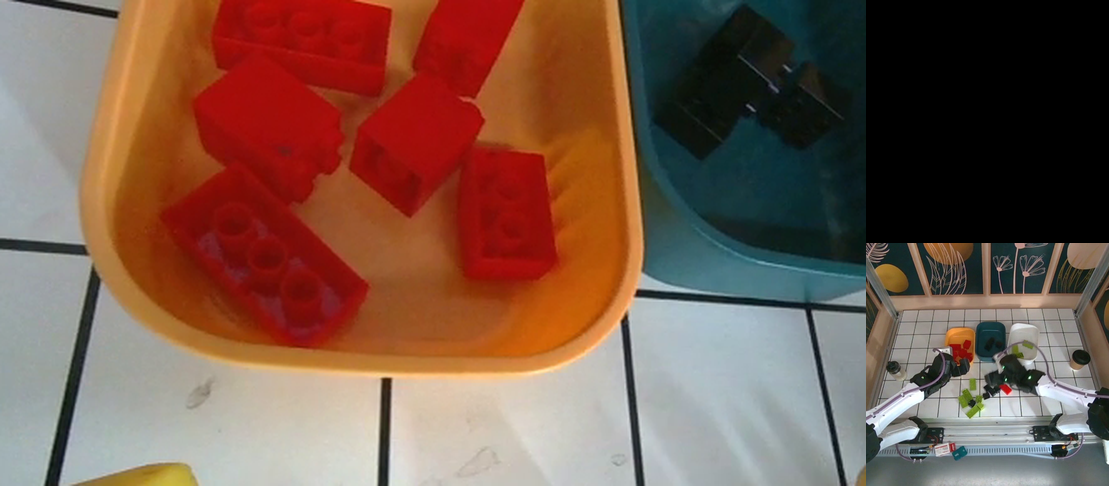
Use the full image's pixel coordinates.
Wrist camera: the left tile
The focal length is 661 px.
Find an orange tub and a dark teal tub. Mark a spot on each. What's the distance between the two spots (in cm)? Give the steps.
Orange tub: at (360, 337), depth ≈ 24.0 cm
Dark teal tub: at (785, 261), depth ≈ 23.4 cm
Difference across the image ≈ 15.5 cm
Depth difference = 24.0 - 23.4 = 0.6 cm
Total distance = √(difference across the image² + depth difference²) = √(15.5² + 0.6²) = 15.5 cm
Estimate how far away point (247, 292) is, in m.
0.21
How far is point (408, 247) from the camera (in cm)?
25.8
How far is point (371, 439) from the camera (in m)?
0.23
